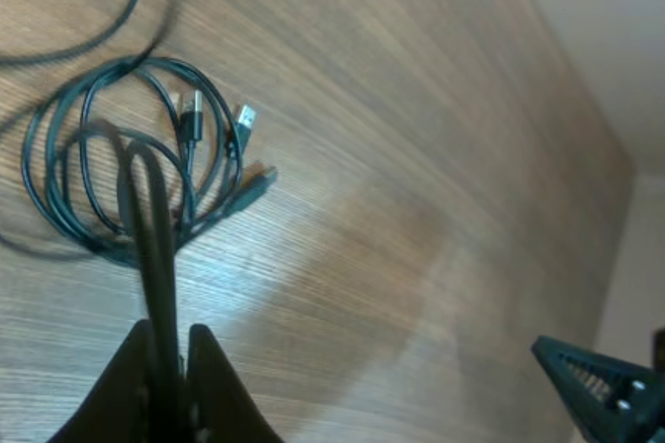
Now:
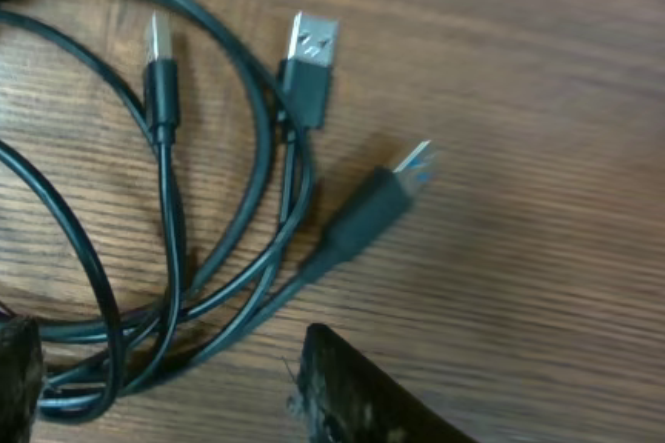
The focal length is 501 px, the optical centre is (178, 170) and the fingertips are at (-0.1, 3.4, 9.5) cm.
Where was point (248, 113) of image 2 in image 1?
[215, 142]
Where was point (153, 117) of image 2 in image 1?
[189, 136]
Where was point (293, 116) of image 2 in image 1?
[236, 146]
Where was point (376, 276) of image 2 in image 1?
[244, 222]
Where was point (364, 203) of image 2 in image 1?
[249, 189]
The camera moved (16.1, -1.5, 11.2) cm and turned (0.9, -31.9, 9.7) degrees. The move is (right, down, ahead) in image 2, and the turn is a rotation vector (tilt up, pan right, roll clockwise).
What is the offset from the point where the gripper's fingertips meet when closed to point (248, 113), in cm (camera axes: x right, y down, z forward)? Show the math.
Match in image 1: (215, 142)
Lens distortion: small
Without the rotation = (215, 142) rotated by (-0.9, 31.9, -9.7) degrees = (535, 110)
Shift in x = 535 - 248 = 287 px
Pixels from centre = 535 - 178 = 357 px
Depth = (focal length * move right - pixels from centre * move ahead) / shift = (501 * 16.1 - 357 * 11.2) / 287 = (8066.1 - 3998.4) / 287 = 4067.7 / 287 = 14.2 cm
Right of the camera = (x - centre x) * depth / focal length = (248 - 178) * 14.2 / 501 = 2.0 cm
Down from the camera = (y - centre y) * depth / focal length = (113 - 170) * 14.2 / 501 = -1.6 cm
Offset = (right, down, depth) - fingertips = (2.0, -1.6, 14.2) - (-0.1, 3.4, 9.5) = (2.1, -5.0, 4.7) cm
Between the fingers? no
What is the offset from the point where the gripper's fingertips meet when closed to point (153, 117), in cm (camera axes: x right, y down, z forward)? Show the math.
Match in image 1: (189, 136)
Lens distortion: small
Without the rotation = (189, 136) rotated by (-0.9, 31.9, -9.7) degrees = (496, 110)
Shift in x = 496 - 153 = 343 px
Pixels from centre = 496 - 178 = 318 px
Depth = (focal length * move right - pixels from centre * move ahead) / shift = (501 * 16.1 - 318 * 11.2) / 343 = (8066.1 - 3561.6) / 343 = 4504.5 / 343 = 13.1 cm
Right of the camera = (x - centre x) * depth / focal length = (153 - 178) * 13.1 / 501 = -0.7 cm
Down from the camera = (y - centre y) * depth / focal length = (117 - 170) * 13.1 / 501 = -1.4 cm
Offset = (right, down, depth) - fingertips = (-0.7, -1.4, 13.1) - (-0.1, 3.4, 9.5) = (-0.6, -4.8, 3.6) cm
Between the fingers? no
